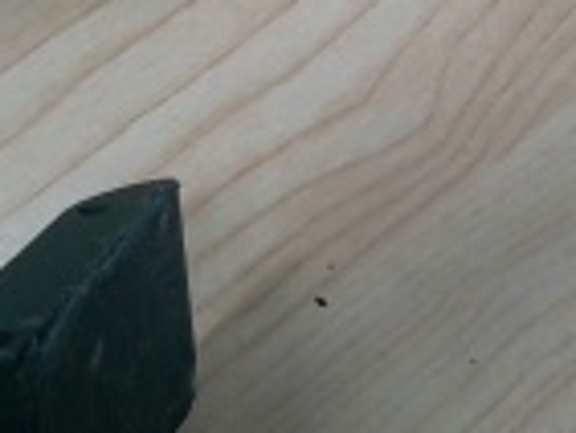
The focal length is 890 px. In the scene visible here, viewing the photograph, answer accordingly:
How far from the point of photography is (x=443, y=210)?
112 mm

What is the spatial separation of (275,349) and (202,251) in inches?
0.65

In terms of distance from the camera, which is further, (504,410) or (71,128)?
(71,128)

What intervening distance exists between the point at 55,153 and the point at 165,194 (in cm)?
3.7

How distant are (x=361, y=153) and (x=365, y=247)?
0.045 ft

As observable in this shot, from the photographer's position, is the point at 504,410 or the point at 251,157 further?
the point at 251,157

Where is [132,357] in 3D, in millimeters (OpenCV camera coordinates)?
(-13, 13, 81)

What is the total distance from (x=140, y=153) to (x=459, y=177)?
4.2 cm

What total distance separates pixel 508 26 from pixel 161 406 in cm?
7.3

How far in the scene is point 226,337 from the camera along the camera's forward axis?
0.108 meters

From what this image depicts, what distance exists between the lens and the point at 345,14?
12.9 centimetres

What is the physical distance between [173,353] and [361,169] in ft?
0.129

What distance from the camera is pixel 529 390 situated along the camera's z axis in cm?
9.9

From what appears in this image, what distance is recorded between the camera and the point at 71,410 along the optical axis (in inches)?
2.79

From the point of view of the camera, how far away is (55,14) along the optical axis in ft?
0.443

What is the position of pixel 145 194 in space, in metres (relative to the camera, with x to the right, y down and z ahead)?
(-0.014, -0.002, 0.091)

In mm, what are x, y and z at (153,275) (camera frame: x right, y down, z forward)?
(-12, 6, 86)

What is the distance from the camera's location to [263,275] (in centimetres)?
11.1

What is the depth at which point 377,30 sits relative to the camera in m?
0.127

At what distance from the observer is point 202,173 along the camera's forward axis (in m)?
0.119
